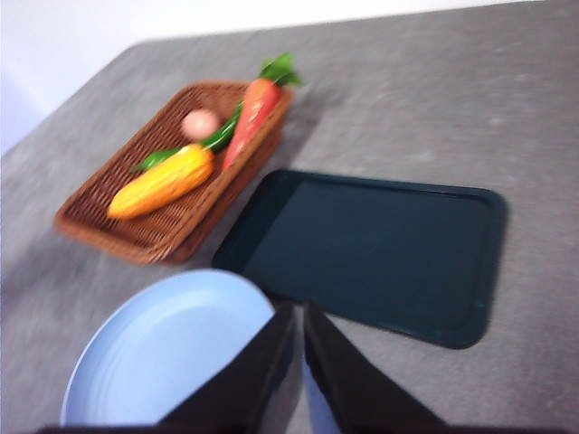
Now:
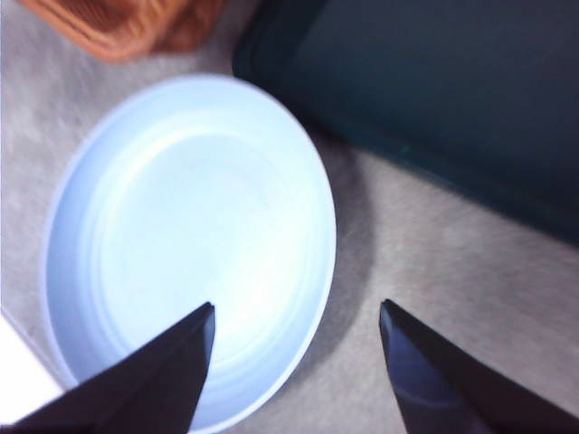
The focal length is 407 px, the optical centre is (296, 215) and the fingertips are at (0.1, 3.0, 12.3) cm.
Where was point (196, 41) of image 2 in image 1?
[187, 256]
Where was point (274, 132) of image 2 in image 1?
[242, 294]
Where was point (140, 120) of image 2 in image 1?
[150, 300]
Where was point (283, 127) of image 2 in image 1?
[245, 292]
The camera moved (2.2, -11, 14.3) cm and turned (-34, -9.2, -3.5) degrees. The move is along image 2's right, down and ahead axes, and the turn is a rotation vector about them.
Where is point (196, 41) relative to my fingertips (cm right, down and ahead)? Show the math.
Same point in image 1: (187, 256)
Lens distortion: small
Without the rotation = (187, 256) rotated by (34, 9.2, 3.5) degrees = (253, -7)
Parallax in x = 253 - 196 = 57 px
Pixels from centre = 253 - 296 = -43 px
Depth = (focal length · move right - pixels from centre · move ahead) / parallax = (407 · 2.2 - (-43) · 14.3) / 57 = (895.4 - (-614.9)) / 57 = 1510.3 / 57 = 26.5 cm
Right of the camera = (x - centre x) · depth / focal length = (196 - 296) · 26.5 / 407 = -6.5 cm
Down from the camera = (y - centre y) · depth / focal length = (41 - 215) · 26.5 / 407 = -11.3 cm
From the fingertips = (right, down, depth) - fingertips = (-6.5, -11.3, 26.5) - (0.1, 3.0, 12.3) = (-6.6, -14.3, 14.2) cm
Between the fingers? no
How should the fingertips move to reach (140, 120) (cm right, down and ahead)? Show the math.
Same point in image 1: (150, 300)
Lens distortion: small
Without the rotation = (150, 300) rotated by (34, 9.2, 3.5) degrees = (218, 43)
Parallax in x = 218 - 140 = 78 px
Pixels from centre = 218 - 296 = -78 px
Depth = (focal length · move right - pixels from centre · move ahead) / parallax = (407 · 2.2 - (-78) · 14.3) / 78 = (895.4 - (-1115.4)) / 78 = 2010.8 / 78 = 25.8 cm
Right of the camera = (x - centre x) · depth / focal length = (140 - 296) · 25.8 / 407 = -9.9 cm
Down from the camera = (y - centre y) · depth / focal length = (120 - 215) · 25.8 / 407 = -6.0 cm
From the fingertips = (right, down, depth) - fingertips = (-9.9, -6.0, 25.8) - (0.1, 3.0, 12.3) = (-10.0, -9.0, 13.5) cm
Between the fingers? no
